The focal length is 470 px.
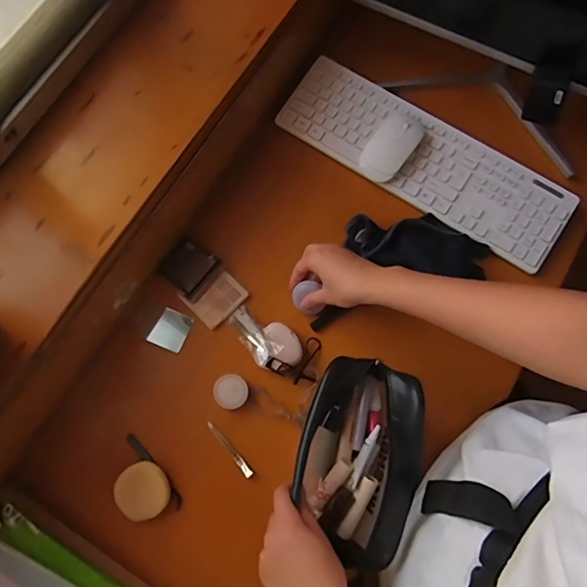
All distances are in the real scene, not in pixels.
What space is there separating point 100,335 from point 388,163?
1.494 ft

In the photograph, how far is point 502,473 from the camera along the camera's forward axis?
41.5 cm

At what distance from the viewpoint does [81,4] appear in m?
0.552

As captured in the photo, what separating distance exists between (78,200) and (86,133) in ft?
0.303

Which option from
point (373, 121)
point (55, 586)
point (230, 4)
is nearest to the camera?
point (55, 586)

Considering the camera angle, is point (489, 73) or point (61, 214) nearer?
point (61, 214)

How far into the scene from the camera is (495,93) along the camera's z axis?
731 millimetres

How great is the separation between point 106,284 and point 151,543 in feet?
1.054

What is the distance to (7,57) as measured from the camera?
0.502 m

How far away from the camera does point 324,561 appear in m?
0.439

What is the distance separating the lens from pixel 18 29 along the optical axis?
50.0 cm

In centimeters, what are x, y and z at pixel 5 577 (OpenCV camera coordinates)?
(-31.2, 30.8, 50.9)

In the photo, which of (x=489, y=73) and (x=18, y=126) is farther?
(x=489, y=73)

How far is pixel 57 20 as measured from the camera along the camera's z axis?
53.4 centimetres

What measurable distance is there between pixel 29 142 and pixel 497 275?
635 mm

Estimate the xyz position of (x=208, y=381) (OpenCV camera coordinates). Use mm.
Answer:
(-113, 117, 619)

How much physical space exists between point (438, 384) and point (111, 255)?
1.440 ft

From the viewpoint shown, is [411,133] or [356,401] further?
[411,133]

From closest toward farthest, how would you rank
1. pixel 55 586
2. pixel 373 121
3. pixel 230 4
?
pixel 55 586, pixel 230 4, pixel 373 121

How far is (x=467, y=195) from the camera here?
2.196ft

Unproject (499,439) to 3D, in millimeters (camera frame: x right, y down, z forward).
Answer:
(207, 147, 473)

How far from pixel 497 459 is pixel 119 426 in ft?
1.478

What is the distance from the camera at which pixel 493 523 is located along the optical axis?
376 millimetres
